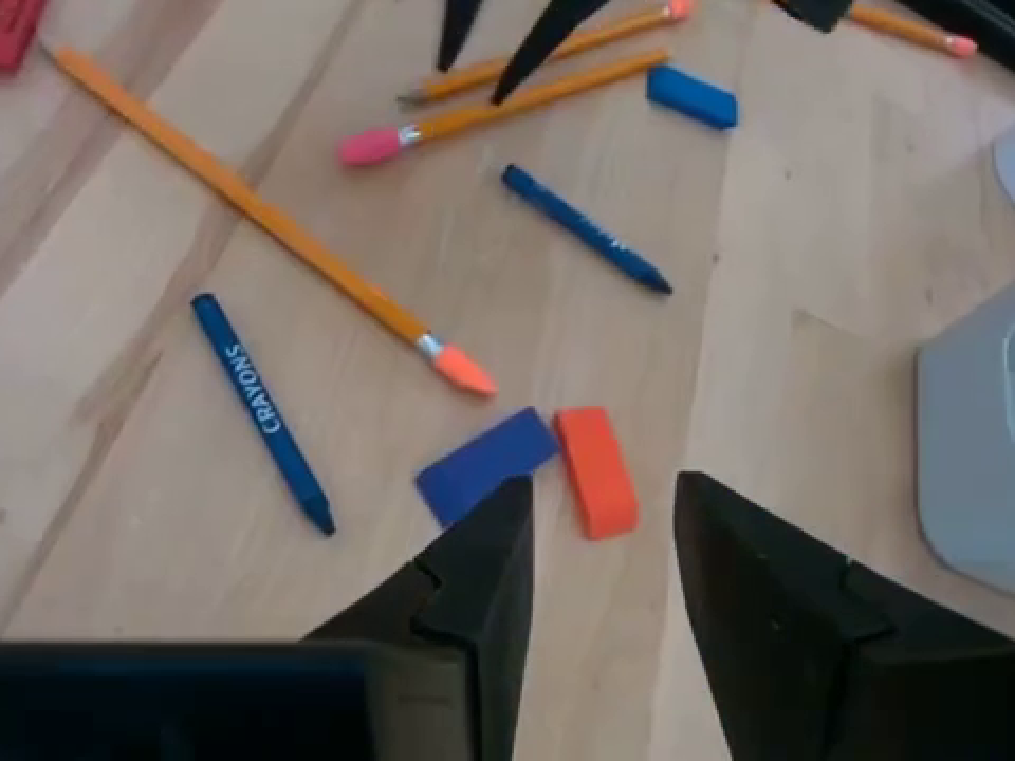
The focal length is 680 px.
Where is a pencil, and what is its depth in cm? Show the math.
Location: (455, 366)
Endpoints: (59, 49), (490, 394)
Span in the image = √((490 - 59)² + (394 - 49)²) = 552 px
True span ≈ 19.4 cm
Depth = focal length × true span / span in the image = 680 × 19.4 / 552 = 23.9 cm
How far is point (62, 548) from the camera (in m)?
0.18
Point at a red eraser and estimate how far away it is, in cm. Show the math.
Location: (601, 478)
Endpoints: (580, 408), (616, 534)
Span in the image = √((616 - 580)² + (534 - 408)²) = 131 px
True span ≈ 4.7 cm
Depth = focal length × true span / span in the image = 680 × 4.7 / 131 = 24.4 cm
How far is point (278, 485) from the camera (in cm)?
21.1
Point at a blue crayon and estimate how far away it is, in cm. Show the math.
Location: (233, 358)
Endpoints: (199, 294), (329, 534)
Span in the image = √((329 - 199)² + (534 - 294)²) = 273 px
True span ≈ 8.8 cm
Depth = focal length × true span / span in the image = 680 × 8.8 / 273 = 21.9 cm
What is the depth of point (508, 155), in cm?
29.7
